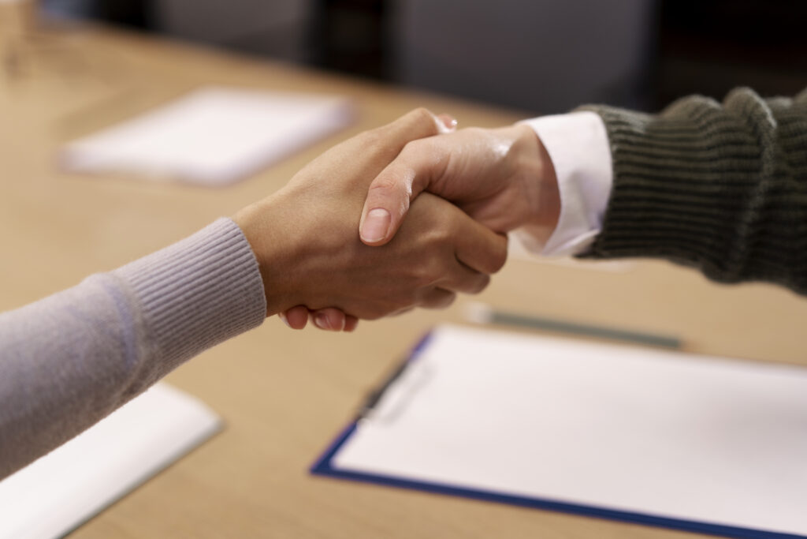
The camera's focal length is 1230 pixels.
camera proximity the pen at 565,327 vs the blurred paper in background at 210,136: the pen
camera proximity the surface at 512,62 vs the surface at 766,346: the surface at 766,346
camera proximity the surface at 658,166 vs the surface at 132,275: the surface at 132,275
